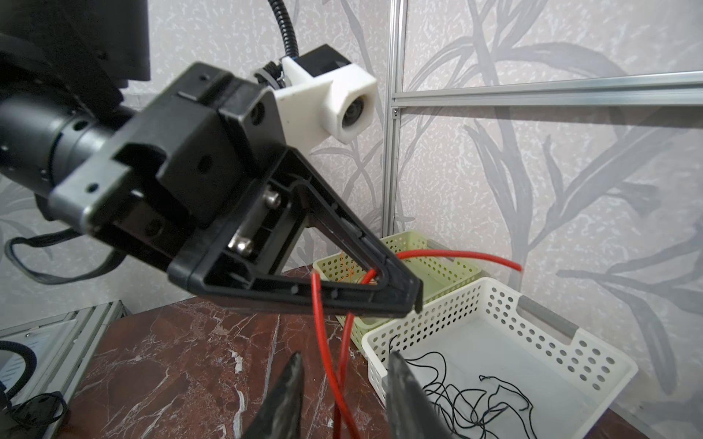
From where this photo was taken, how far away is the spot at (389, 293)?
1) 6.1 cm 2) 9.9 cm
2) 9.9 cm

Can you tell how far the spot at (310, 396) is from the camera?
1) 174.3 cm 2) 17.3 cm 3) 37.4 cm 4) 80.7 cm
3) 37.4 cm

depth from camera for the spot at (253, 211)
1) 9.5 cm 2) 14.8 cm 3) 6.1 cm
1) 9.5 cm

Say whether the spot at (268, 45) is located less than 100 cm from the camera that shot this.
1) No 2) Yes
2) Yes

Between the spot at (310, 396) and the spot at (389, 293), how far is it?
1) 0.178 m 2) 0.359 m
2) 0.359 m

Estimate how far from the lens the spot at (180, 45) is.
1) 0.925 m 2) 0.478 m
2) 0.478 m

